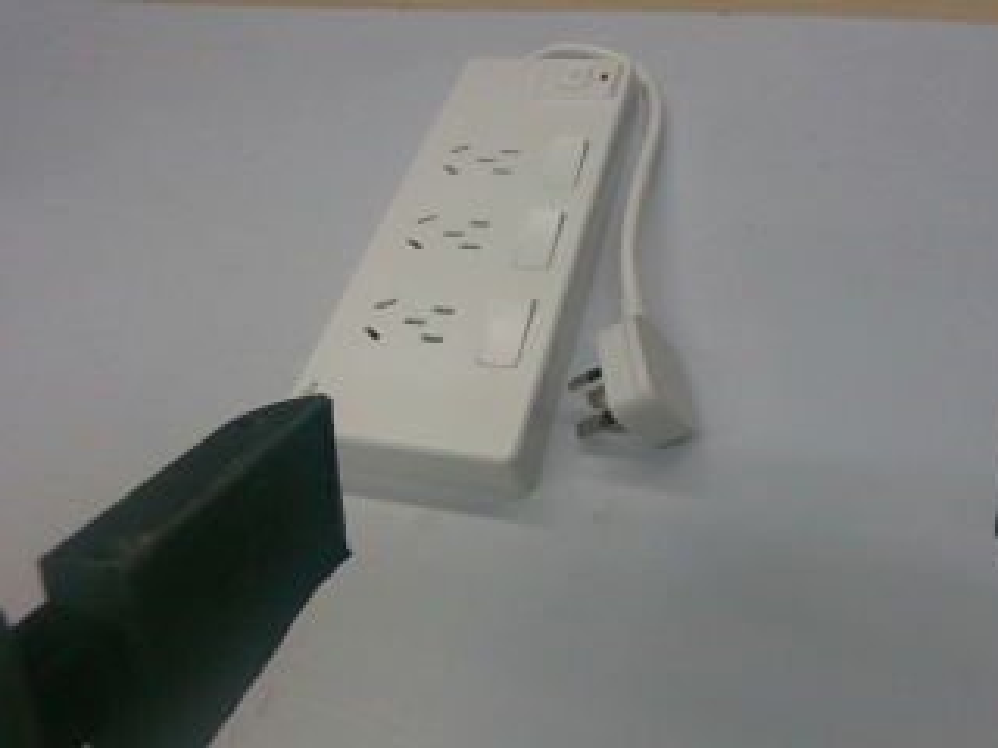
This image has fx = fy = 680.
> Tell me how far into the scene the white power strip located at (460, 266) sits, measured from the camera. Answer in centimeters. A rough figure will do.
~25 cm
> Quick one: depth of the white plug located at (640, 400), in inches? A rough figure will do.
~8 in
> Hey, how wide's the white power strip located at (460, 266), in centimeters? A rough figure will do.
~9 cm
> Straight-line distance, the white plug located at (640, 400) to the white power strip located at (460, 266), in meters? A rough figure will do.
~0.10 m
